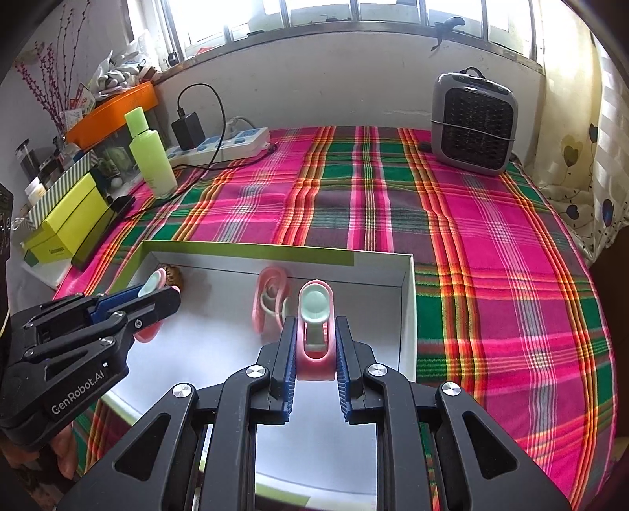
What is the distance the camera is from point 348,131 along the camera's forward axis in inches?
14.97

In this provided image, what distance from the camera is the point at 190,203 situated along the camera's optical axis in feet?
0.958

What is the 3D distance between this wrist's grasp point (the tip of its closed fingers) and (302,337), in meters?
0.025

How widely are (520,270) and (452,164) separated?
7.00 inches

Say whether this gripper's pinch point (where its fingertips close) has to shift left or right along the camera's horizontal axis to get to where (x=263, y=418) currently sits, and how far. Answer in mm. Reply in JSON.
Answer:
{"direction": "left", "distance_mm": 17}

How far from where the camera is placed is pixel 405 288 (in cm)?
15.0

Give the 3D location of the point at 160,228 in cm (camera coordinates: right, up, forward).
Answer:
(-19.7, 4.6, 26.7)

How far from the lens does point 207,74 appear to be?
40.0 centimetres

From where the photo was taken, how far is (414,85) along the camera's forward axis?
1.185 feet

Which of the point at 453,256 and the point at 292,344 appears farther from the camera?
the point at 453,256

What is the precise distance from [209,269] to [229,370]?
9.6 centimetres

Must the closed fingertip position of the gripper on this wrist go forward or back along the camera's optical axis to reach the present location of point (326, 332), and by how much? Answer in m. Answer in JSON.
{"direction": "back", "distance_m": 0.021}

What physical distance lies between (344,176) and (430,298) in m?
0.180

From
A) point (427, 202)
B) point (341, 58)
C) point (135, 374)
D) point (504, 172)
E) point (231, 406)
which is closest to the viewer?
point (231, 406)

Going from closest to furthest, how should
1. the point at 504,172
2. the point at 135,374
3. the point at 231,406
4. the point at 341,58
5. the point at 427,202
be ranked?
the point at 231,406 < the point at 135,374 < the point at 427,202 < the point at 504,172 < the point at 341,58

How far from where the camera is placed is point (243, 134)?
0.373 metres

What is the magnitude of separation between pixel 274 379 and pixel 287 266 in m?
0.106

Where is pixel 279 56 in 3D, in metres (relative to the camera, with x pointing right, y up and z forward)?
(-0.069, 0.435, 0.365)

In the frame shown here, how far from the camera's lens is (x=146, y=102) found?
38.4 centimetres

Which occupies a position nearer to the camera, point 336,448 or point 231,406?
point 231,406

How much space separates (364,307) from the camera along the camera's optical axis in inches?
6.41

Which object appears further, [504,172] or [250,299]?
[504,172]

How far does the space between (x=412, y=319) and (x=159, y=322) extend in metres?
0.155

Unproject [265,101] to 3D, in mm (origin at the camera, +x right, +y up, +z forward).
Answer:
(-105, 366, 450)

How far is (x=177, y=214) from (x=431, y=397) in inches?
12.77

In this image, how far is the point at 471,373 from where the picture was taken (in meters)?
0.119

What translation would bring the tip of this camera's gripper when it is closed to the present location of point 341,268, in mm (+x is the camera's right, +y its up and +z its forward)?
(19, 33, 35)
